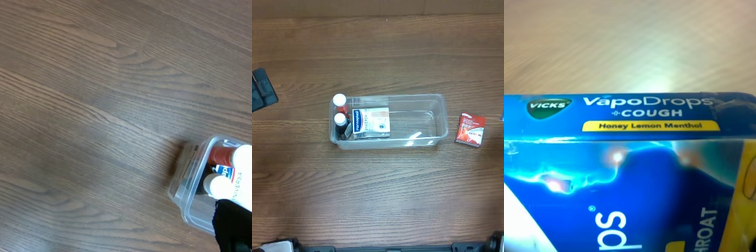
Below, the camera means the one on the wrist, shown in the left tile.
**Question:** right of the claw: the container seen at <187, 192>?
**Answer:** yes

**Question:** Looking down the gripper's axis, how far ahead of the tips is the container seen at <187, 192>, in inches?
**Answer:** approximately 6.6 inches

